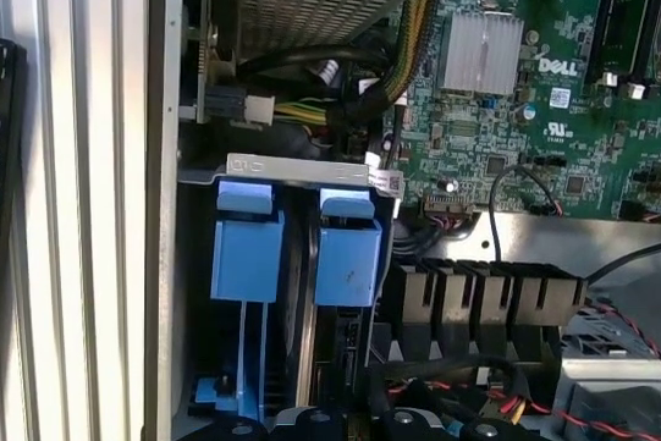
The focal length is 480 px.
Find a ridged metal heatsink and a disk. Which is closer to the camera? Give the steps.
Ridged metal heatsink: at (482, 55), depth ≈ 27.8 cm
Disk: at (297, 302), depth ≈ 17.9 cm
Compare the depths: 17.9 < 27.8
Closer to the camera: disk
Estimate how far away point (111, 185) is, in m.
0.298
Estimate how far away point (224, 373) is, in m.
0.208
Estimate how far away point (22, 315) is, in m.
0.310
